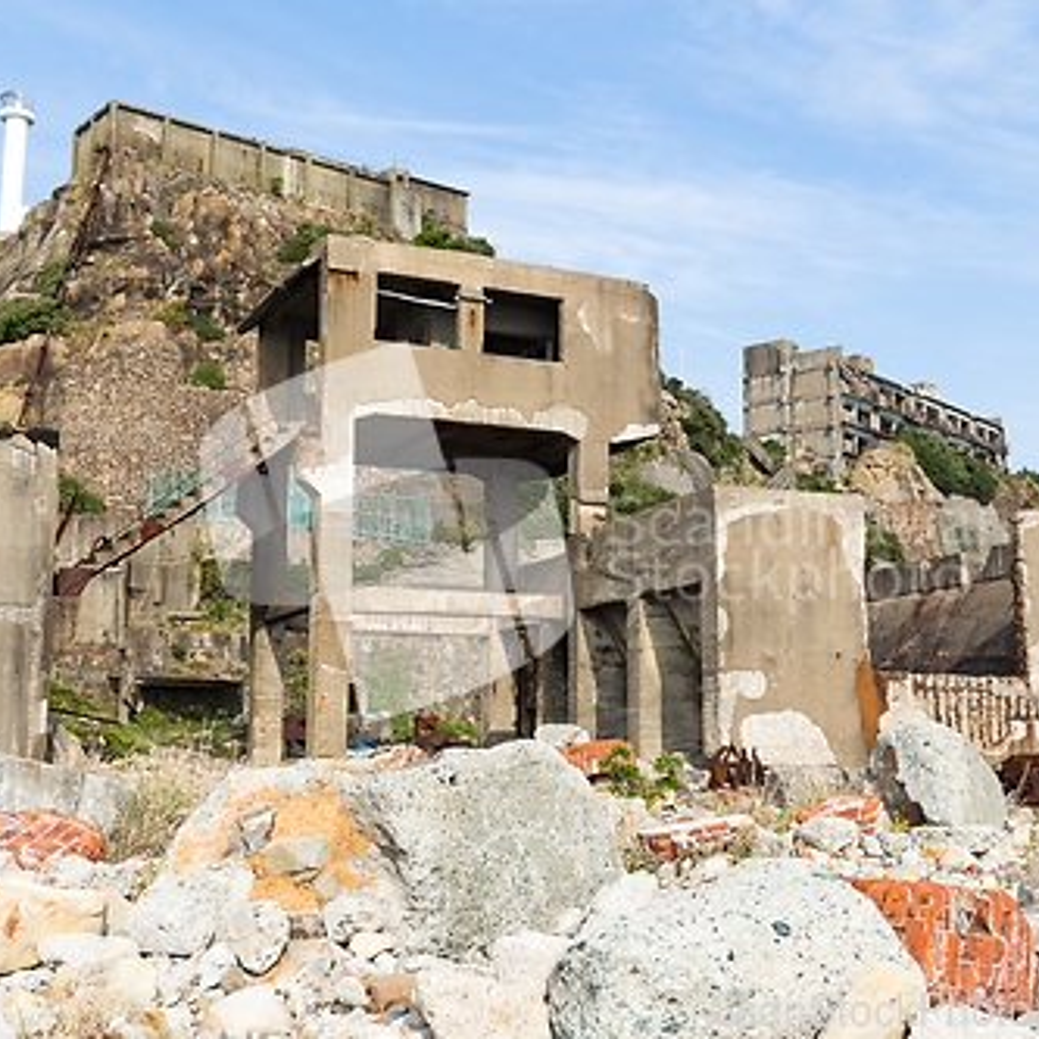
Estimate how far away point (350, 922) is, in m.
6.020
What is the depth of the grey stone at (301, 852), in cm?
641.4
